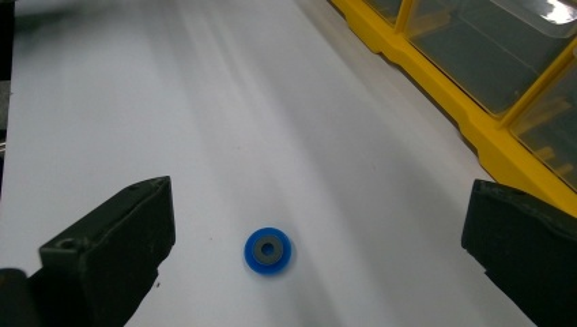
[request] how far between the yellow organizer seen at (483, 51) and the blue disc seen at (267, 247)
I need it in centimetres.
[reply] 19.7
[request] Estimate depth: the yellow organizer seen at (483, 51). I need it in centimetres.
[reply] 20.1
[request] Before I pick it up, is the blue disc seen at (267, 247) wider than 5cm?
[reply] Nope
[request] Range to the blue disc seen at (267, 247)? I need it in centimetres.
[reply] 18.9
